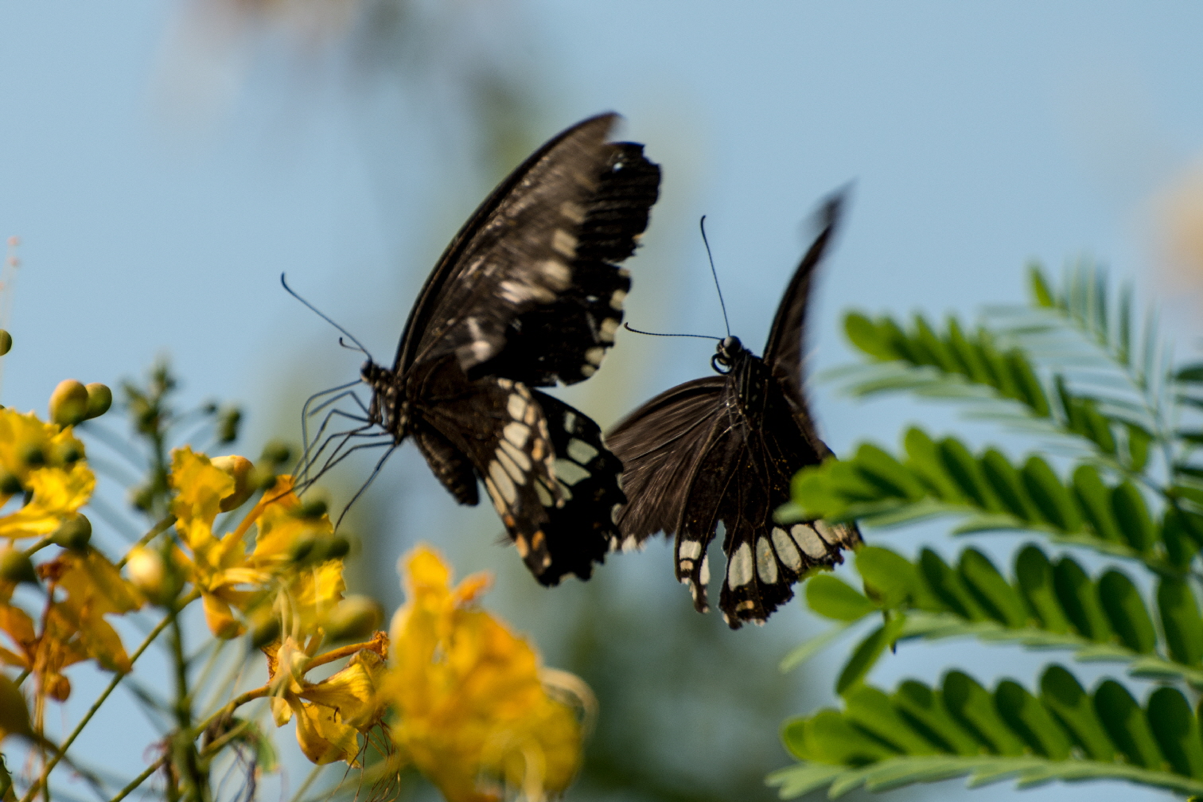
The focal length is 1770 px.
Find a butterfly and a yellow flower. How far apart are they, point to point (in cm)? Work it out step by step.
Butterfly: at (527, 341), depth ~ 32.5 cm
Yellow flower: at (253, 566), depth ~ 25.0 cm
Difference across the image ~ 4.9 cm
Depth difference = 32.5 - 25.0 = 7.5 cm
Total distance = sqrt(difference across the image**2 + depth difference**2) = sqrt(4.9**2 + 7.5**2) = 9.0 cm
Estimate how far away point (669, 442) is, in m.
0.379
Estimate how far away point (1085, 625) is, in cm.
20.4
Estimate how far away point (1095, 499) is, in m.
0.205
